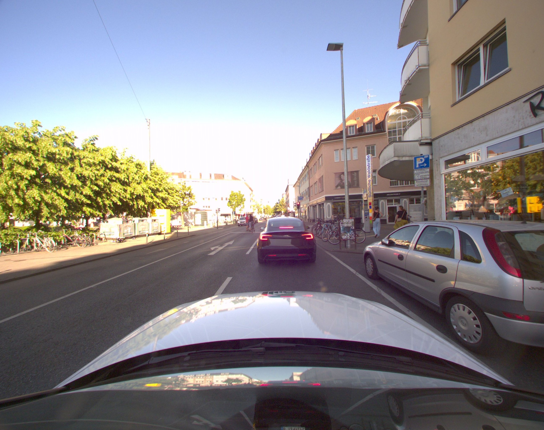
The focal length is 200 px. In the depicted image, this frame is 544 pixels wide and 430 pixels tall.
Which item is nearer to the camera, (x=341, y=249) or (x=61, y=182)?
(x=341, y=249)

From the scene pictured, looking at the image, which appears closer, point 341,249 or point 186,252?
point 341,249

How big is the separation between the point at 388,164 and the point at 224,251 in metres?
8.53

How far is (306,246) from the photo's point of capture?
19.1ft

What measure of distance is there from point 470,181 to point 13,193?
19.9 meters

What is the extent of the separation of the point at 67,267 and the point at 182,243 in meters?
5.75

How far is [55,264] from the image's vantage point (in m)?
7.68

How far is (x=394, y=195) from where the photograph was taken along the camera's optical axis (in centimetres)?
2438

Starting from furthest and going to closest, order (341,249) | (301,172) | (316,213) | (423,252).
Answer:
(301,172) → (316,213) → (341,249) → (423,252)

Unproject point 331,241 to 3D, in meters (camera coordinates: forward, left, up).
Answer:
(10.12, -2.76, -1.38)

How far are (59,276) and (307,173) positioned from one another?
130 feet

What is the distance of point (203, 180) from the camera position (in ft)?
262

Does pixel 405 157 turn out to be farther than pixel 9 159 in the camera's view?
No

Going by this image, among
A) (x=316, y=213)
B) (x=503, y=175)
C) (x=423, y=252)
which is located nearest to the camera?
(x=423, y=252)

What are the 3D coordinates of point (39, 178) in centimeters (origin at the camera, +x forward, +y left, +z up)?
(1077, 1250, 183)

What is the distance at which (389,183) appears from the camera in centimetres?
2462

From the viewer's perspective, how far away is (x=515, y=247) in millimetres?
2253

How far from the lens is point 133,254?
9.42 meters

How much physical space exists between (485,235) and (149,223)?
19951 millimetres

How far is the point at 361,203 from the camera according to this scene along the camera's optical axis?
1026 inches

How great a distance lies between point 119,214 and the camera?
53.3 feet

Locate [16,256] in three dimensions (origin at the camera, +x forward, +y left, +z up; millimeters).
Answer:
(9277, 11826, -1898)

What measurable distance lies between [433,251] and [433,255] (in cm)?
24
